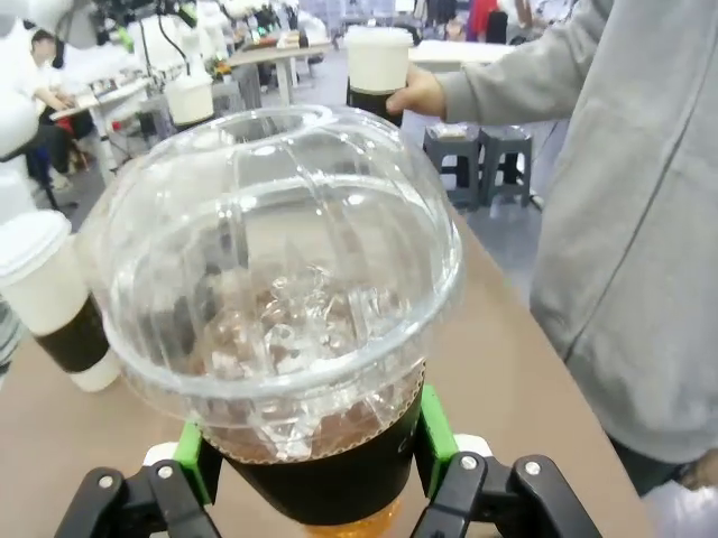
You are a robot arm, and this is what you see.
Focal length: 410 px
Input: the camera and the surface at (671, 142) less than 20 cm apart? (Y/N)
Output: N.
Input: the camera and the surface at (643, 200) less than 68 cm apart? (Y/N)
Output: Y.
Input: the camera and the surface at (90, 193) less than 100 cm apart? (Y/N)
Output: N.
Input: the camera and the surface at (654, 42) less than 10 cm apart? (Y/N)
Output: N.
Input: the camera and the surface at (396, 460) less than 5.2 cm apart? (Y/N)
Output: N.
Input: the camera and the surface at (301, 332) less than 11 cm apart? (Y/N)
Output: Y.
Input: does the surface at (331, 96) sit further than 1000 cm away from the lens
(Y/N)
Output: N.
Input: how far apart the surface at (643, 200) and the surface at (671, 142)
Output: Roughly 5.7 cm.
